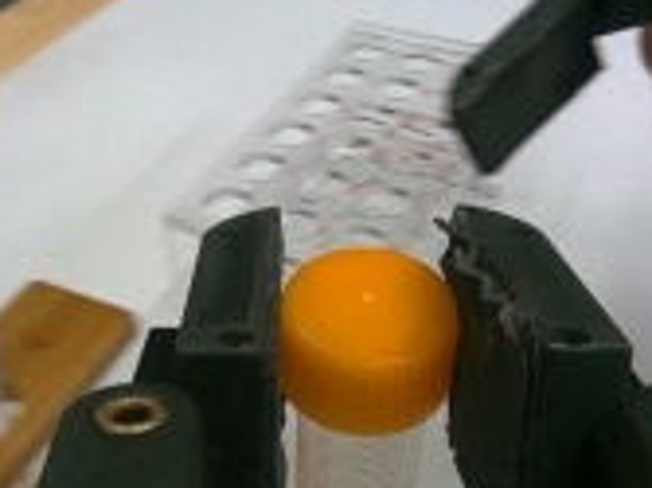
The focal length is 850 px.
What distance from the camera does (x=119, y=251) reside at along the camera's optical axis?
0.378 meters

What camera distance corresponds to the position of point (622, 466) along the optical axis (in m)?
0.069

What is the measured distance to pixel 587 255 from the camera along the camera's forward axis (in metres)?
0.371

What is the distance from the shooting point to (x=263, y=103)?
0.474 metres

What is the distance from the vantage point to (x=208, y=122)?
458mm

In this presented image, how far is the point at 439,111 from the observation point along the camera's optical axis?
0.334 m

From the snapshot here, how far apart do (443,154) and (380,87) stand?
2.11 inches

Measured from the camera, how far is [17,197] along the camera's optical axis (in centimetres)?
40.9

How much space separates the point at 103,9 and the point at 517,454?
1.806ft

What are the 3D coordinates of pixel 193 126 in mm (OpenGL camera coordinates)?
(-72, 63, -456)

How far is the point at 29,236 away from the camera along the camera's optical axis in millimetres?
386

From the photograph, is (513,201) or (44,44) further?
(44,44)

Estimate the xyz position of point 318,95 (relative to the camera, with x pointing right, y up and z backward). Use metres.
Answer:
(-0.004, 0.059, -0.341)

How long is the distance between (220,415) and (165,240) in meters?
0.316

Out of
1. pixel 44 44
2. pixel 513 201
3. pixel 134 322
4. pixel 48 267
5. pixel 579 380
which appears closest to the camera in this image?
pixel 579 380

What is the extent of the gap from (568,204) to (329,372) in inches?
13.21

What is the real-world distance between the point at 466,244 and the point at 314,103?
0.259 meters

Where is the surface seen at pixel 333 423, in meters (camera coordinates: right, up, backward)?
(0.001, -0.019, -0.087)

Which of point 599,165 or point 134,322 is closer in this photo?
point 134,322

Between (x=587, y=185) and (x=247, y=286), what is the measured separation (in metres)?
0.354

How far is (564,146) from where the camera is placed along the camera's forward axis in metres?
0.436

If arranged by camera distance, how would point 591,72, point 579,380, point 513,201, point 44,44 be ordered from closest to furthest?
point 579,380, point 591,72, point 513,201, point 44,44

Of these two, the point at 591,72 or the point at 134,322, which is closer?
the point at 591,72
